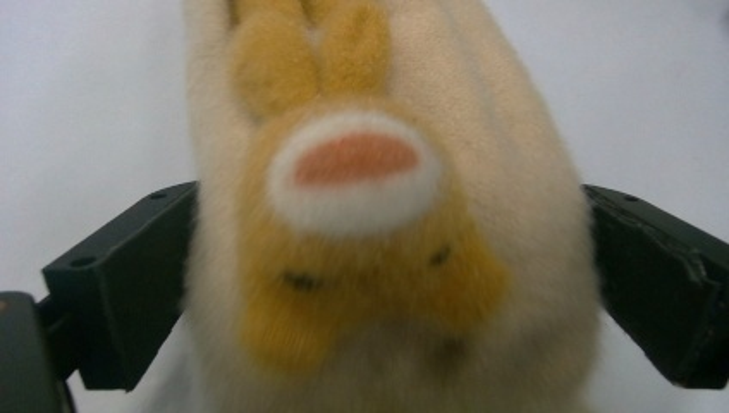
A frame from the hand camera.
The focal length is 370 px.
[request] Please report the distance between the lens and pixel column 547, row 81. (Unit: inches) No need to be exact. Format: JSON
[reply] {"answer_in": 5}
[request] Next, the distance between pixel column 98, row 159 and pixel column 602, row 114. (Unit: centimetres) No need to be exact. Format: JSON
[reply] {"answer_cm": 17}
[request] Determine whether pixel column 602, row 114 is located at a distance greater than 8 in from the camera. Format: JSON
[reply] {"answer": false}
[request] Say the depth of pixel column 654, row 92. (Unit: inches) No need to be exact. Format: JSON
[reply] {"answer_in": 5}
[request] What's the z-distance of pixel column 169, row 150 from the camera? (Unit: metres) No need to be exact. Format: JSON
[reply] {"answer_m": 0.11}
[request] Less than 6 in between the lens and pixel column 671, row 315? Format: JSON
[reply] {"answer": true}
